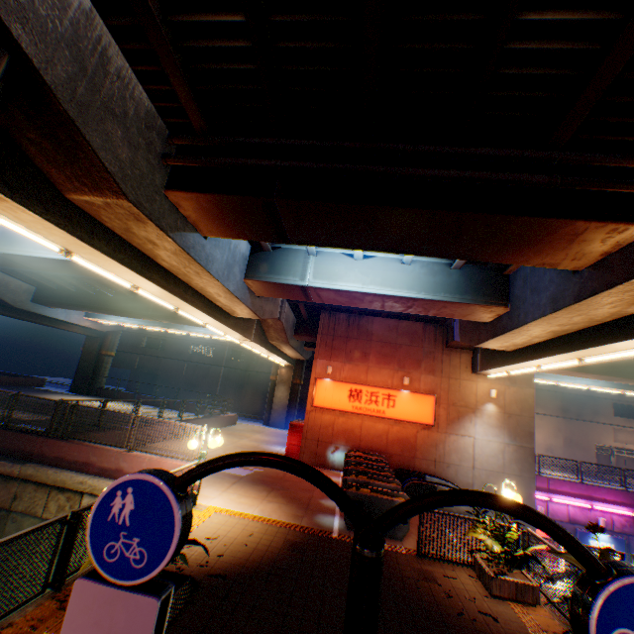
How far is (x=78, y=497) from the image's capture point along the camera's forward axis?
10359mm

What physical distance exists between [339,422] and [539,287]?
40.0 feet

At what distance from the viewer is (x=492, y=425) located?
1706cm

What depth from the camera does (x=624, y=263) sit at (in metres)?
6.28

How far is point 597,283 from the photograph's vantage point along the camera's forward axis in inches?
273

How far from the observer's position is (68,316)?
29438 mm

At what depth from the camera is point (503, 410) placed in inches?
677

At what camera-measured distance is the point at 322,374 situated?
18.6m

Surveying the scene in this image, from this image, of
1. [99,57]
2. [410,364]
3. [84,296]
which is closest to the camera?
[99,57]

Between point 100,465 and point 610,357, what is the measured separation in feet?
53.5

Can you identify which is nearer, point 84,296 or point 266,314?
point 266,314

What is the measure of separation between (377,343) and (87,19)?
1679cm

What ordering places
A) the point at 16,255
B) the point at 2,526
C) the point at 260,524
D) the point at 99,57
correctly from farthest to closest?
1. the point at 16,255
2. the point at 2,526
3. the point at 260,524
4. the point at 99,57

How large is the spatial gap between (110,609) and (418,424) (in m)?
17.7

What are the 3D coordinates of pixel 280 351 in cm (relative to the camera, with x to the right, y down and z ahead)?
(-295, 279, 2584)

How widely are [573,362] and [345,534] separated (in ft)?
30.3

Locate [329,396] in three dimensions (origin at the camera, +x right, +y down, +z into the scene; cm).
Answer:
(71, 455, 1809)

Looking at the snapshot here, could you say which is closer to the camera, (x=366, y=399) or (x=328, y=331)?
(x=366, y=399)

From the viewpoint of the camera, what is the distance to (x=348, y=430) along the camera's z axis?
17.7 m

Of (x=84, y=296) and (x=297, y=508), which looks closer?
(x=297, y=508)

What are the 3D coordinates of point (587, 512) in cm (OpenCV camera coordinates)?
(1637, 1182, 1916)

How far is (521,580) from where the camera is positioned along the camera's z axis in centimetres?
716

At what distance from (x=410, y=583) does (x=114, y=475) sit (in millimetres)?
9574
